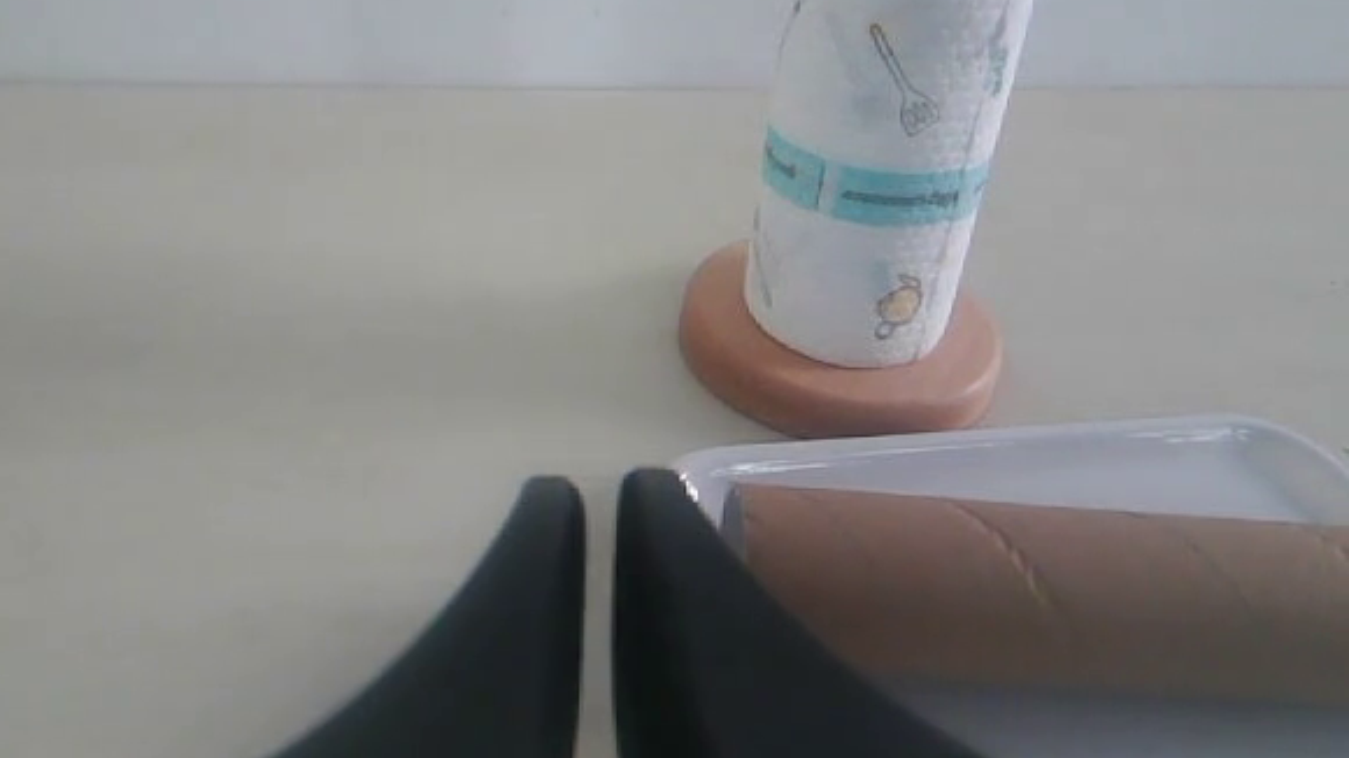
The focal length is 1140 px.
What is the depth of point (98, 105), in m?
0.64
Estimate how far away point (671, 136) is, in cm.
65.2
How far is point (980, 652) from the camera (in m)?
0.31
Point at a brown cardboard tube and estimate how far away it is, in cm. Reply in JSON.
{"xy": [922, 587], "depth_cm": 30.5}
